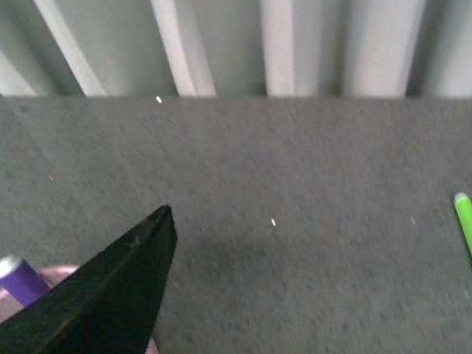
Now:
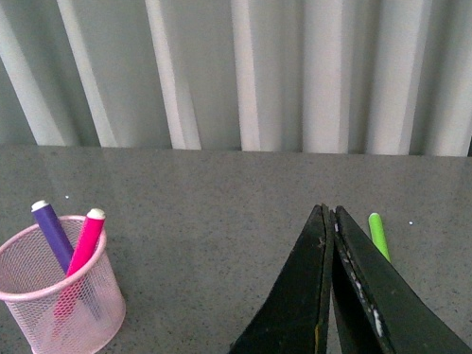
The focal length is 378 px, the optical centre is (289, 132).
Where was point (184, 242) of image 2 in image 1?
[219, 246]
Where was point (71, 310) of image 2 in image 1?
out of view
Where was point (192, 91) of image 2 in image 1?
[201, 22]
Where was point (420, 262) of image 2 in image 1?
out of view
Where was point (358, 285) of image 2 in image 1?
on the gripper
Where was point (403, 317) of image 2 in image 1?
on the gripper
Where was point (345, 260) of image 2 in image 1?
on the gripper
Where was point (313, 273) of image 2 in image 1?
on the gripper
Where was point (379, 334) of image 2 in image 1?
on the gripper
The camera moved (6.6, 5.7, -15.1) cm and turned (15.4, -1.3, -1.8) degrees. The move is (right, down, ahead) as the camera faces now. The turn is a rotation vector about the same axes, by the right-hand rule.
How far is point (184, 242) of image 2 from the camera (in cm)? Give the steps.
Match in image 1: (219, 246)
Lens distortion: small
Without the rotation = (219, 246) rotated by (-15.4, 1.3, 1.8) degrees = (214, 366)
Disparity in y = 366 - 242 = 124 px
Pixels from centre = 366 - 132 = 234 px
Depth = (focal length * move down - pixels from centre * move ahead) / disparity = (378 * 5.7 - 234 * (-15.1)) / 124 = (2154.6 - (-3533.4)) / 124 = 5688 / 124 = 45.9 cm
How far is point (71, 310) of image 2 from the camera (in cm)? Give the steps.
Match in image 1: out of view, so can't triangulate
Estimated depth ~ 30.3 cm
